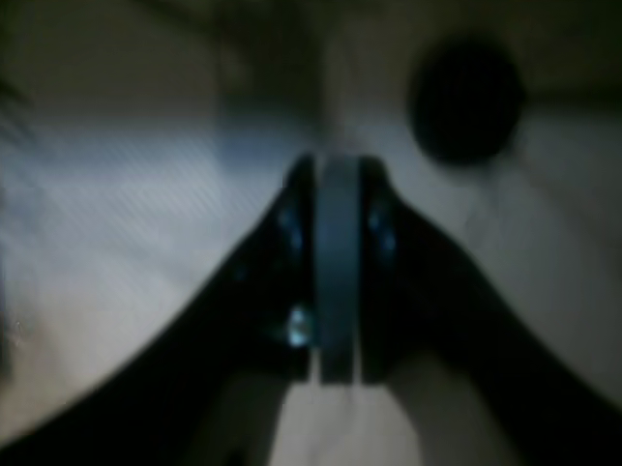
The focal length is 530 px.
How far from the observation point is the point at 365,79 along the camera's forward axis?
0.730ft

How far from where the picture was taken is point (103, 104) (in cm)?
22.1

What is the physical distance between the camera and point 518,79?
0.716 feet

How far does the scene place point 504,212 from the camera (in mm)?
228

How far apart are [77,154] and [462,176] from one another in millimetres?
163

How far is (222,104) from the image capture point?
0.735 feet

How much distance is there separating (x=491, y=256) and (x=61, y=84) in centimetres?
19.4

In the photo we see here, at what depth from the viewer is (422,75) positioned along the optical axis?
0.726 feet

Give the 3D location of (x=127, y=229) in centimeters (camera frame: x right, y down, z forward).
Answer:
(-7.8, -0.1, 23.4)

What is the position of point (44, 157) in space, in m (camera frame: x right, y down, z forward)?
(-0.109, -0.031, 0.226)

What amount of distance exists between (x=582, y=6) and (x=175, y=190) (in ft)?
0.61

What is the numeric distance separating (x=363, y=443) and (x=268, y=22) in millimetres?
188

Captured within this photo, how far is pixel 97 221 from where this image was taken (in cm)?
23.3

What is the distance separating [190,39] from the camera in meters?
0.22

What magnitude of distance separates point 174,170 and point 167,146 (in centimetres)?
1.0

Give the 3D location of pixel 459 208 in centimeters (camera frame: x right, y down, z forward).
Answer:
(6.5, -1.1, 22.9)

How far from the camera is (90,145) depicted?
8.86 inches

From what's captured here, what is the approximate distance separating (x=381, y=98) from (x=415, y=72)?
0.02 meters
